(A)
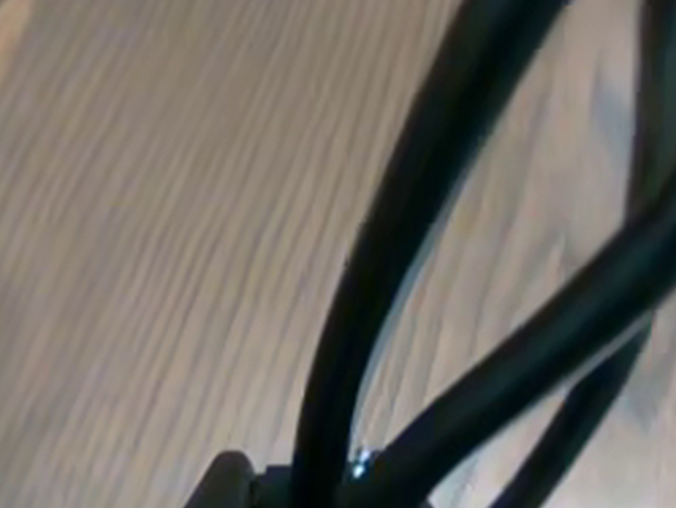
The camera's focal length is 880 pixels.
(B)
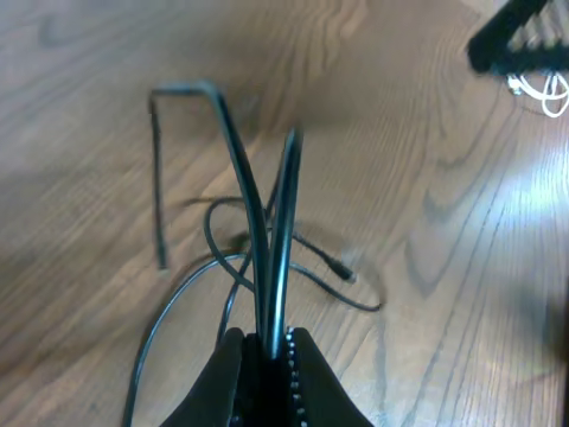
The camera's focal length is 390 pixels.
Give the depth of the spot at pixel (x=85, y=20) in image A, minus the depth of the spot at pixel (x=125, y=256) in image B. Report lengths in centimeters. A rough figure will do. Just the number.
-5

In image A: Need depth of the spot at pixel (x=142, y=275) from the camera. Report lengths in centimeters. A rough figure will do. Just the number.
24

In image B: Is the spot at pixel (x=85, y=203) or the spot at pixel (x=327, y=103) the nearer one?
spot at pixel (x=85, y=203)

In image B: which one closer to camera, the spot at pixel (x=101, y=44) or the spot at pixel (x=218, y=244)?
spot at pixel (x=218, y=244)

